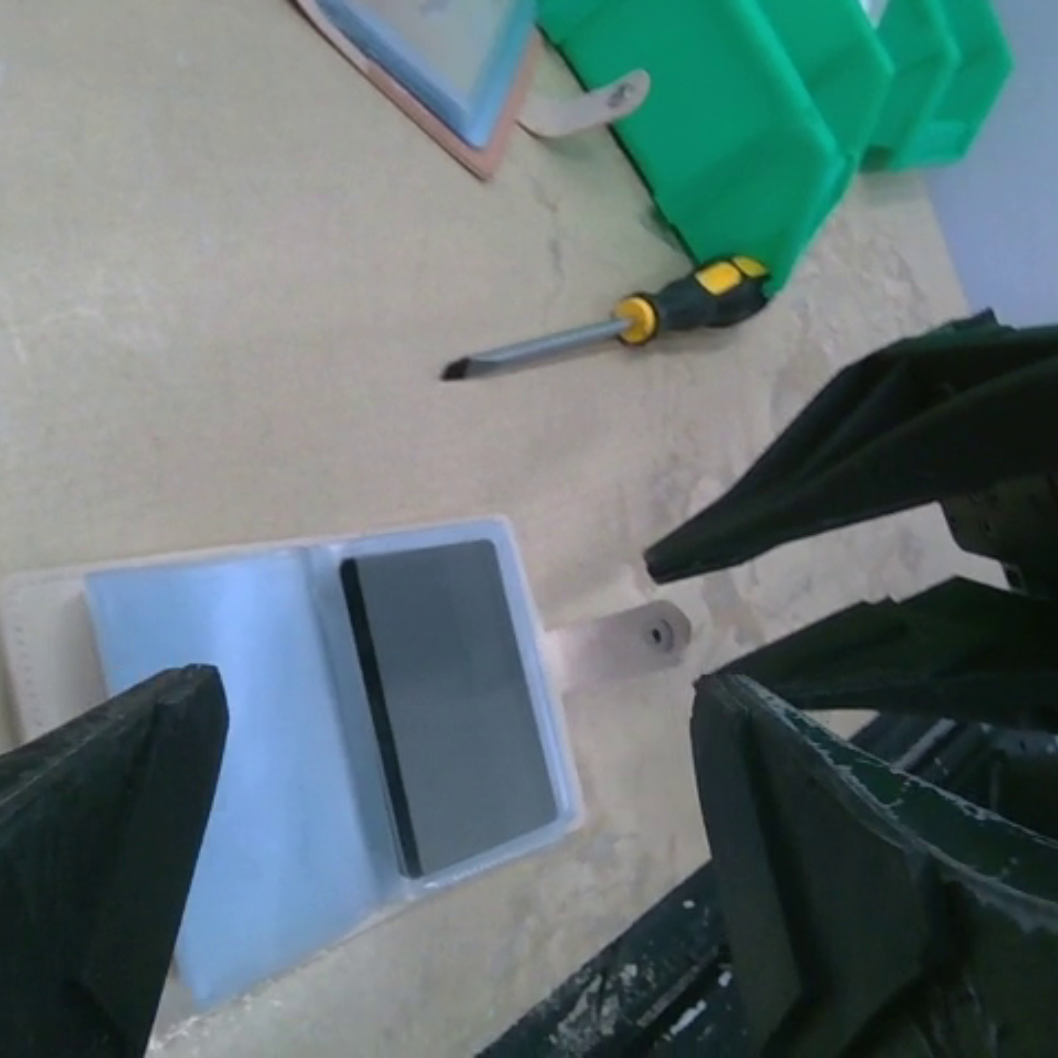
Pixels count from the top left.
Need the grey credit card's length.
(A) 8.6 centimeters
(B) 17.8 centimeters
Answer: (A)
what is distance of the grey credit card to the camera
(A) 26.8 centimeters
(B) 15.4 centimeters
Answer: (A)
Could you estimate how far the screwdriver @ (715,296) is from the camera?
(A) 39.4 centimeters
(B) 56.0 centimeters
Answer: (A)
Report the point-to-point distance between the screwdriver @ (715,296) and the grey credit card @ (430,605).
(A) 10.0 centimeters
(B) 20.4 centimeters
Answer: (B)
